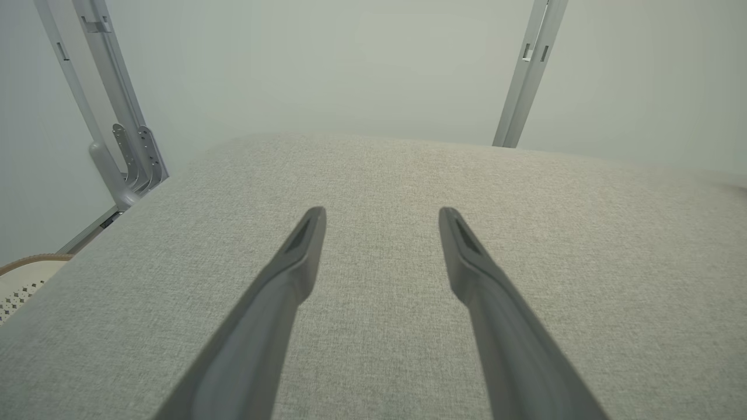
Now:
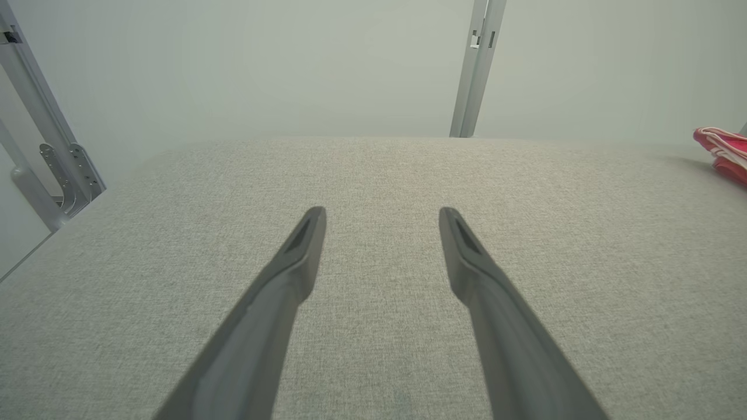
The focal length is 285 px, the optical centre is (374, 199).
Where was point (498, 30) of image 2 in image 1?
[552, 44]
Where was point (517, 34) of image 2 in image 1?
[572, 50]
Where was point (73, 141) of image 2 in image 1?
[143, 123]
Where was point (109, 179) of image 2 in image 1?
[168, 162]
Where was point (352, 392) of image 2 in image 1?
[411, 361]
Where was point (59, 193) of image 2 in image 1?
[125, 170]
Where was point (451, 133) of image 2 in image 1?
[495, 142]
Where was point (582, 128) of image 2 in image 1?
[632, 149]
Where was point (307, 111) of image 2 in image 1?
[356, 113]
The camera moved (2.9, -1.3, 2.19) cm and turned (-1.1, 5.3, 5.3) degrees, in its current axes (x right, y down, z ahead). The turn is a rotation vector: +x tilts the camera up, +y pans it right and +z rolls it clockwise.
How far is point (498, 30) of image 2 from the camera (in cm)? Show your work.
In image 1: (552, 44)
Lens distortion: small
With the camera's turn undone = (552, 44) rotated by (1.1, -5.3, -5.3) degrees = (505, 31)
Shift in x = 505 - 498 = 7 px, too small to triangulate
Depth by eye ≈ 65.2 cm
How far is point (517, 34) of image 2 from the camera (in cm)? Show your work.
In image 1: (572, 50)
Lens distortion: small
With the camera's turn undone = (572, 50) rotated by (1.1, -5.3, -5.3) degrees = (523, 36)
Shift in x = 523 - 517 = 6 px, too small to triangulate
Depth by eye ≈ 66.1 cm
